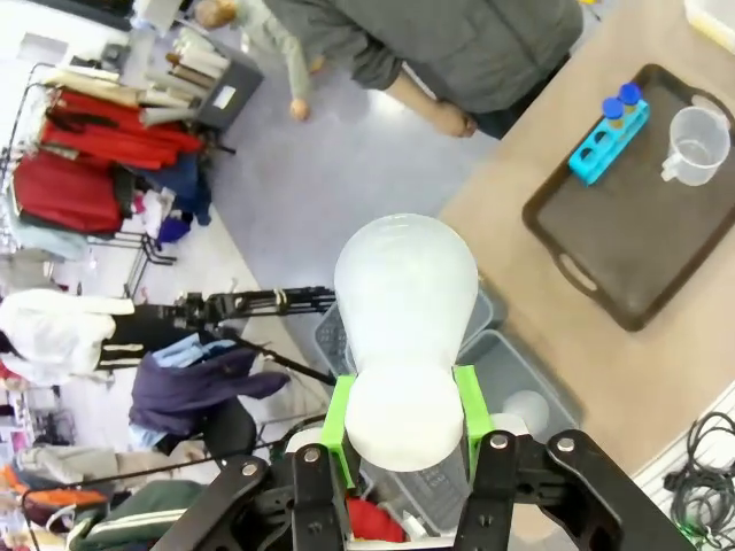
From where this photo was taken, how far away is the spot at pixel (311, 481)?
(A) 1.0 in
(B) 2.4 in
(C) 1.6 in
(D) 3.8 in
(D) 3.8 in
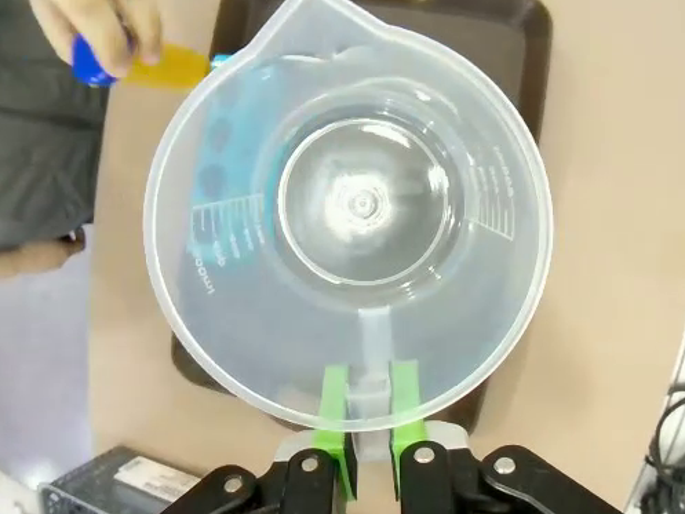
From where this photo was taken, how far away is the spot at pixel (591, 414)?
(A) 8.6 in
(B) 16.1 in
(B) 16.1 in
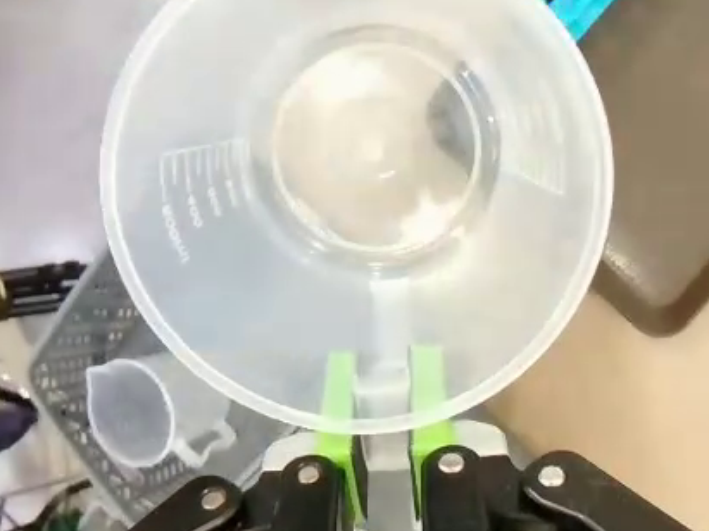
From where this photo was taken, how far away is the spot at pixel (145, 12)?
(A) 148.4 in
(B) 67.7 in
(B) 67.7 in
